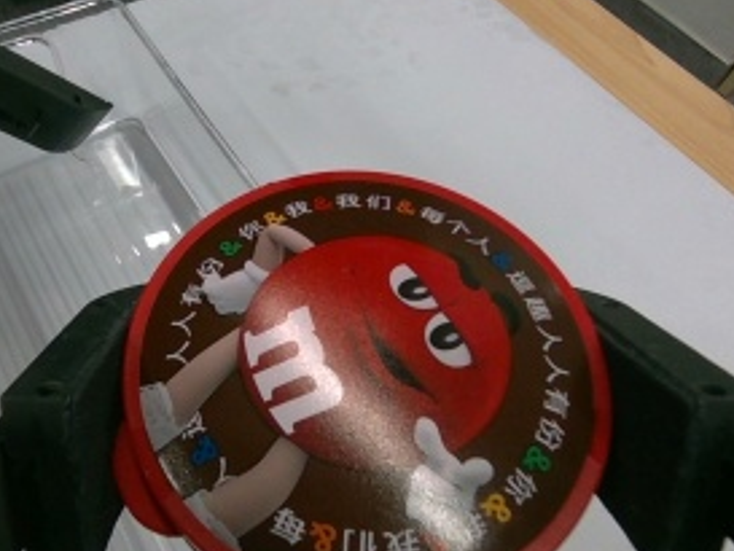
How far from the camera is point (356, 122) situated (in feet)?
1.14

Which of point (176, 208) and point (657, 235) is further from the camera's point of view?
point (657, 235)

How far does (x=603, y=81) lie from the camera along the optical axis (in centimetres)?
42.6

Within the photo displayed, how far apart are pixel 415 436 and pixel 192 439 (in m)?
0.02

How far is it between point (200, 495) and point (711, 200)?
0.37 metres

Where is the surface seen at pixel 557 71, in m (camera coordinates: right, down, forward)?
(0.122, -0.132, 0.396)

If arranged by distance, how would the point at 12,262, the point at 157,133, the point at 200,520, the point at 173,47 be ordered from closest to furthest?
the point at 200,520 < the point at 12,262 < the point at 157,133 < the point at 173,47

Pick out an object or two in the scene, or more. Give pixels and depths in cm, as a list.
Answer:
- round red candy tin (364, 385): 6.5 cm

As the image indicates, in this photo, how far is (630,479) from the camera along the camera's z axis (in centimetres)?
7.3

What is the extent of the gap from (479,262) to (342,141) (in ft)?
0.91

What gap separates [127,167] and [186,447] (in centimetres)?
27.9

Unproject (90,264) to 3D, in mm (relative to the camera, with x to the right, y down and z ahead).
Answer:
(-136, -5, 272)

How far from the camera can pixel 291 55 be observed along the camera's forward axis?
37.1 cm

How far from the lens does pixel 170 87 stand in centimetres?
34.1

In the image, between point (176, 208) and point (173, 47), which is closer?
point (176, 208)

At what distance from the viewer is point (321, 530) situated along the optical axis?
0.06 metres

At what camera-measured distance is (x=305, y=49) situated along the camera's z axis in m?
0.38

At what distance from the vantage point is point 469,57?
39.2 cm
